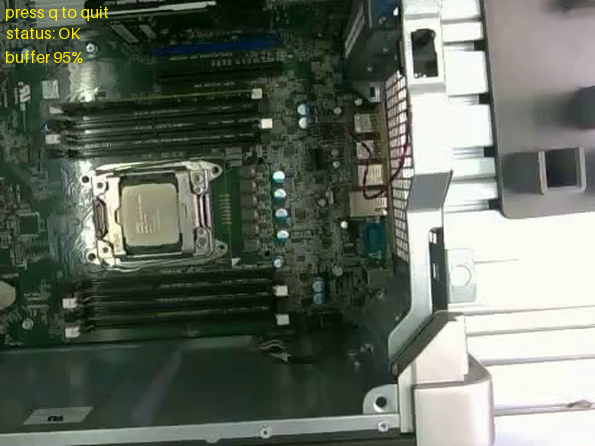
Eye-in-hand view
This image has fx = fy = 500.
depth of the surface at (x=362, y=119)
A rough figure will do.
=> ~0.34 metres
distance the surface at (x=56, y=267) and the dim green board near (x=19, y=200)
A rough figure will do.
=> ~0.06 metres
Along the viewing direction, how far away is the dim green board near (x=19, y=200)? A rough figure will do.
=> ~0.35 metres
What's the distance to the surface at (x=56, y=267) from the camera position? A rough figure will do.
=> ~0.36 metres
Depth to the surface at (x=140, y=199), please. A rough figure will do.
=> ~0.35 metres
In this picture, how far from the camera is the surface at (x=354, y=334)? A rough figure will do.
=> ~0.34 metres
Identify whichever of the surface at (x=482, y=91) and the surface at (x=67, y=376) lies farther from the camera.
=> the surface at (x=482, y=91)
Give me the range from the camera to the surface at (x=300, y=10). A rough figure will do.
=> ~0.33 metres
